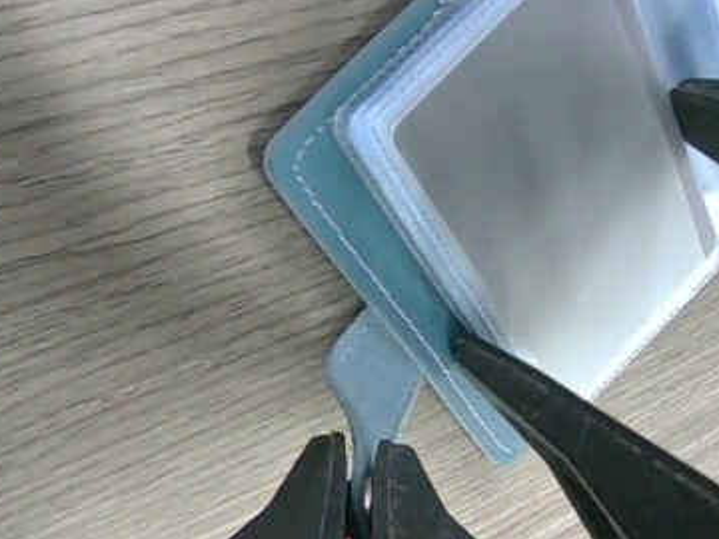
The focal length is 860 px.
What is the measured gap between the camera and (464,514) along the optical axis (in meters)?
0.206

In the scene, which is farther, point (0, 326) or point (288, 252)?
point (288, 252)

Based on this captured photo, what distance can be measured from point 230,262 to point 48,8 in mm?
48

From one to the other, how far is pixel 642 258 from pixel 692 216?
0.016 metres

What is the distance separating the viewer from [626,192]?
180 millimetres

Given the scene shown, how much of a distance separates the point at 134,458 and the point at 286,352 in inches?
1.32

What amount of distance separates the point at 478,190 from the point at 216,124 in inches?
1.95

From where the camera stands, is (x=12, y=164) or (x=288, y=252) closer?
(x=12, y=164)

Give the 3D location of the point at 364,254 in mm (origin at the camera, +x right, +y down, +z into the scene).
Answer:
(1, -2, 156)

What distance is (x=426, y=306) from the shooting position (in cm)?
16.6

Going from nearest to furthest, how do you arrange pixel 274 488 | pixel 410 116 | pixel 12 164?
1. pixel 12 164
2. pixel 410 116
3. pixel 274 488

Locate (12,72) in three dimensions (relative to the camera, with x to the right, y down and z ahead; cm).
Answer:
(-4.8, -2.7, 12.3)

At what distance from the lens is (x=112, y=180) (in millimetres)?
134

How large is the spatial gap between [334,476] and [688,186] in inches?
4.27

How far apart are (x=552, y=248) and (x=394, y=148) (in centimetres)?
4.4

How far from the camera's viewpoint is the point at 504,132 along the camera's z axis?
0.160 metres

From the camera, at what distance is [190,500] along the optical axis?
16.1 cm

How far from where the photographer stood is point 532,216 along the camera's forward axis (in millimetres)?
168

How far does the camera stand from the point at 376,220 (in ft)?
0.510

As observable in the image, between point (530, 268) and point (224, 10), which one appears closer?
point (224, 10)

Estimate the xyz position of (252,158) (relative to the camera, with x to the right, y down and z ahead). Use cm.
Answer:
(-1.8, -1.8, 14.5)

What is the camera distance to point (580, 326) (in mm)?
183

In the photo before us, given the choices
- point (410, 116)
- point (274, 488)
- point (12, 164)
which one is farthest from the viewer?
point (274, 488)
